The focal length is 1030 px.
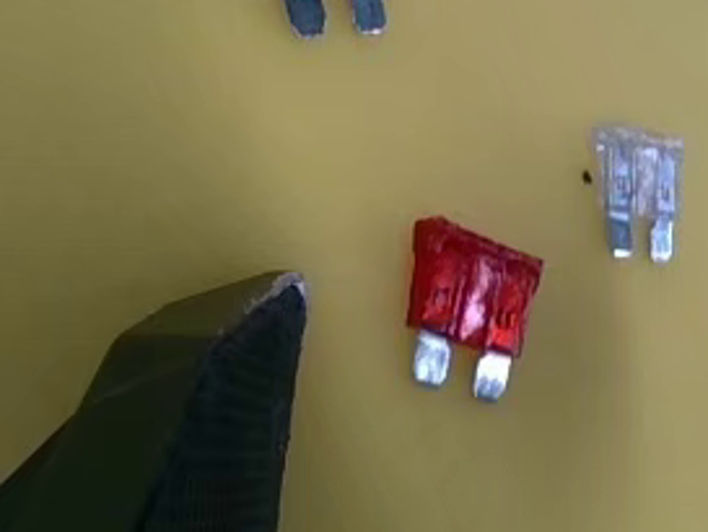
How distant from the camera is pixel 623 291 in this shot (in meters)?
0.139

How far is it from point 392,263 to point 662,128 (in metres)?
0.060

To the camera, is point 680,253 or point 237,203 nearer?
point 237,203

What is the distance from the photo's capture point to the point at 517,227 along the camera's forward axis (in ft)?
0.421

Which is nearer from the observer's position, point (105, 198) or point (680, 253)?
point (105, 198)

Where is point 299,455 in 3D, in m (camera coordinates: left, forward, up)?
(0.006, 0.104, -0.018)

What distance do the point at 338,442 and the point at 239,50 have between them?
0.137 feet

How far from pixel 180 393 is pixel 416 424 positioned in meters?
0.043

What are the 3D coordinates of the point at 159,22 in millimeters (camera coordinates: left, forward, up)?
(19, 103, 24)

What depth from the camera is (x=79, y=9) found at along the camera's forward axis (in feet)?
0.324

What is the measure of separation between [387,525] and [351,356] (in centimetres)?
1.8

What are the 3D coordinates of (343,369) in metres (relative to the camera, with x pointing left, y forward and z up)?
(0.001, 0.109, -0.011)

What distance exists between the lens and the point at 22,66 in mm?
95

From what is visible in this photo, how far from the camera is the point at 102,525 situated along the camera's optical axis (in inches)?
2.52

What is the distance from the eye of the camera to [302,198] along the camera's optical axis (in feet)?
0.359

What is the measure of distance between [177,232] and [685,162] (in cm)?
8.8

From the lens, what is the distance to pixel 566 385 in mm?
129

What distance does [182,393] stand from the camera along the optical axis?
76 millimetres

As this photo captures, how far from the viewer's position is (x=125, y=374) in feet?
0.262

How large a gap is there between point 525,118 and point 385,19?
2.4cm
